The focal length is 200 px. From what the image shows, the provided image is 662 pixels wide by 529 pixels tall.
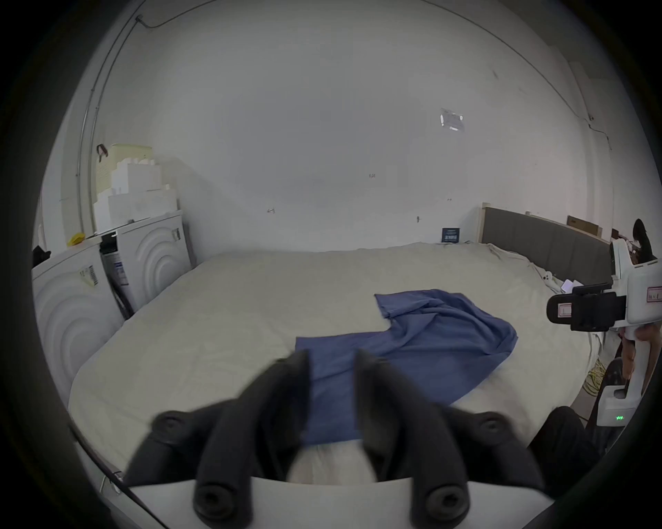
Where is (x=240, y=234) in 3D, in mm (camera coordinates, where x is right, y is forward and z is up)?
(-591, 1178, 201)

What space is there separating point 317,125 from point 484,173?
4.403 feet

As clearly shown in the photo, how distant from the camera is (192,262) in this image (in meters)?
1.21

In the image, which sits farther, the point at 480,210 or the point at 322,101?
the point at 480,210

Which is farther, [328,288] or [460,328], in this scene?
[328,288]

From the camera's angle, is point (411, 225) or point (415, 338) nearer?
point (415, 338)

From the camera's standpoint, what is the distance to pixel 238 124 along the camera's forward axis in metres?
0.93

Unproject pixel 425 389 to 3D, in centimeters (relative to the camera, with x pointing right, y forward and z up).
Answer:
(17.6, 29.2, -23.4)

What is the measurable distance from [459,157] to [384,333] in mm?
1430

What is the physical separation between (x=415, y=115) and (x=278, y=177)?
1.02 m

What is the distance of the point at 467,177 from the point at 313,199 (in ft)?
3.88

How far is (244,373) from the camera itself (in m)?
0.34

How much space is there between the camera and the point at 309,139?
1018 millimetres

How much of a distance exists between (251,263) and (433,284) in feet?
2.84

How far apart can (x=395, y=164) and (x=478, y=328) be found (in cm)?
108.5

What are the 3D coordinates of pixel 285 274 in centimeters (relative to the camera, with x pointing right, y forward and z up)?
(-19.9, 82.7, -4.1)

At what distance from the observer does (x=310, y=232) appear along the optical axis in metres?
1.22

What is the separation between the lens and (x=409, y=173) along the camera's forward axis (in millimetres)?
1140

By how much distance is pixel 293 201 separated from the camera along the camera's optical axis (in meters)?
1.14

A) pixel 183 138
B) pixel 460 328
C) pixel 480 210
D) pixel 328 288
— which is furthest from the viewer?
pixel 480 210

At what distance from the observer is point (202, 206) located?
3.569 feet

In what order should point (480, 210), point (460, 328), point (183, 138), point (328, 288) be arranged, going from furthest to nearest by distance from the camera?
point (480, 210) > point (183, 138) > point (328, 288) > point (460, 328)

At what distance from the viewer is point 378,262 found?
0.95 m
